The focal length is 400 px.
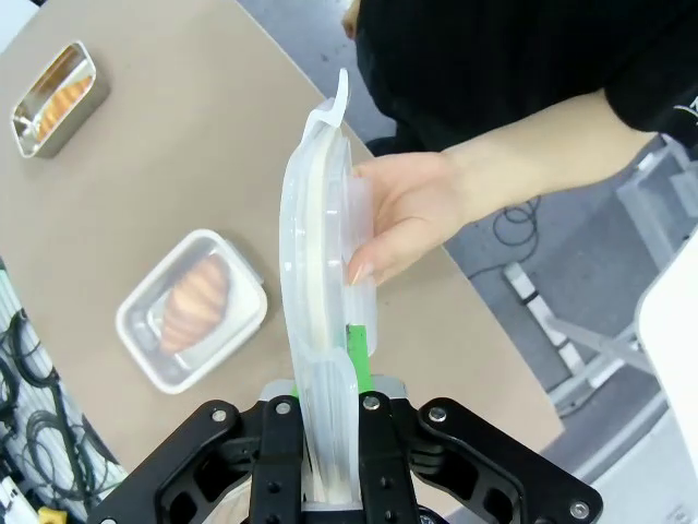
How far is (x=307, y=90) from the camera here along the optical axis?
51.1 cm

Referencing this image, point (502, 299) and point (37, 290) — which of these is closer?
point (37, 290)

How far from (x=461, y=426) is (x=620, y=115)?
0.378 metres

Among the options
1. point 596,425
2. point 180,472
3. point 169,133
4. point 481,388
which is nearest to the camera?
point 180,472

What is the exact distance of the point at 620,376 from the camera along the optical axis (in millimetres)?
1398

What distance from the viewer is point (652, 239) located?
1326mm

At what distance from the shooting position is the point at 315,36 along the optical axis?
1353 mm

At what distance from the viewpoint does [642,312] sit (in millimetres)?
494

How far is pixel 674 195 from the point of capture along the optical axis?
1.301 meters

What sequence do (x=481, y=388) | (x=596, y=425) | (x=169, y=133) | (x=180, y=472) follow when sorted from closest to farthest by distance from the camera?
(x=180, y=472), (x=481, y=388), (x=169, y=133), (x=596, y=425)

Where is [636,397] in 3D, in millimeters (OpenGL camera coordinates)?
(1260, -575, -1378)

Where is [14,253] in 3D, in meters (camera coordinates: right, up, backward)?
(-0.631, 0.028, -0.543)

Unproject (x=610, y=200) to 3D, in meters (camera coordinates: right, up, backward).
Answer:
(1.061, 0.282, -1.381)

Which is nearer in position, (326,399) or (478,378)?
(326,399)

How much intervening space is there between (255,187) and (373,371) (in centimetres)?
28.3

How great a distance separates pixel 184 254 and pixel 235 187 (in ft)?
0.372

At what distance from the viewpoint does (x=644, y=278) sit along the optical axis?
136.7 centimetres

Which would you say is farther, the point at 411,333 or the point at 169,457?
the point at 411,333

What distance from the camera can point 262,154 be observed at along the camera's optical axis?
20.05 inches

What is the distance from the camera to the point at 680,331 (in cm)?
48.7

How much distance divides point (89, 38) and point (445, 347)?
84.8 cm

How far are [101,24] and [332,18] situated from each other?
1.029 meters

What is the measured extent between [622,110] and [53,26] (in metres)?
1.056
